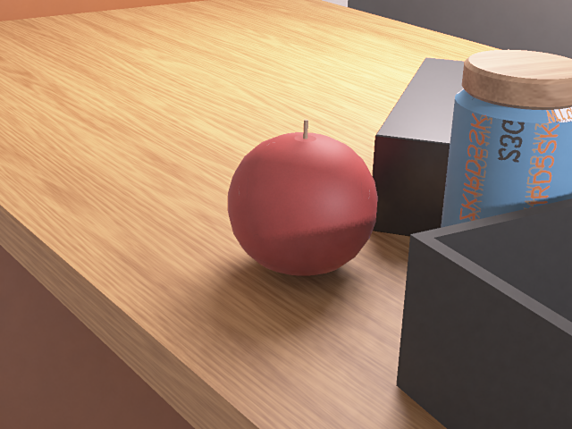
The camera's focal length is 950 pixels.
Input: Tell me: point [53, 282] or point [477, 176], which is nearer the camera?
Output: point [477, 176]
Input: Next, the distance between point [304, 235] and point [340, 146]. (Unit: centimeters) A rough figure will do.
Output: about 6 centimeters
Input: Compare the depth of point [562, 20] and point [304, 235]. Which is farther?
Output: point [562, 20]
Input: Looking at this photo, is point [340, 146] or point [485, 253] farther from where the picture was taken?
Output: point [340, 146]
